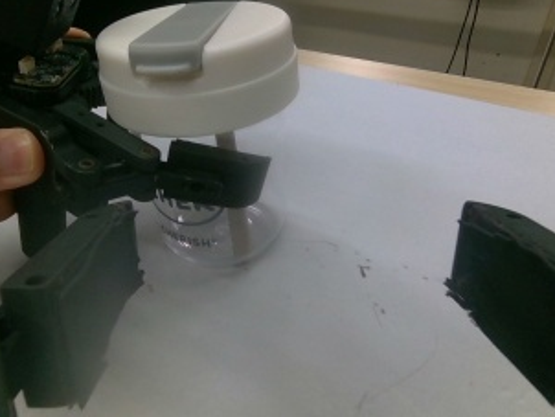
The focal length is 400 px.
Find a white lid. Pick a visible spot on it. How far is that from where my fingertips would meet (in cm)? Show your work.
Where the fingertips would meet: at (290, 219), depth ≈ 11.2 cm
White lid: at (171, 100), depth ≈ 13.6 cm
Forward = object depth - fingertip depth = 13.6 - 11.2 = 2.4 cm
Right of the fingertips ≈ -3.8 cm
Down from the fingertips ≈ -3.9 cm
Straight-line distance = sqrt(forward^2 + right^2 + down^2) = sqrt(2.4^2 + (-3.8)^2 + (-3.9)^2) = 6.0 cm
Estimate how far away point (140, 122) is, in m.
0.144
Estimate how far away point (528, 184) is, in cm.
24.2
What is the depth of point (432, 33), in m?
1.324
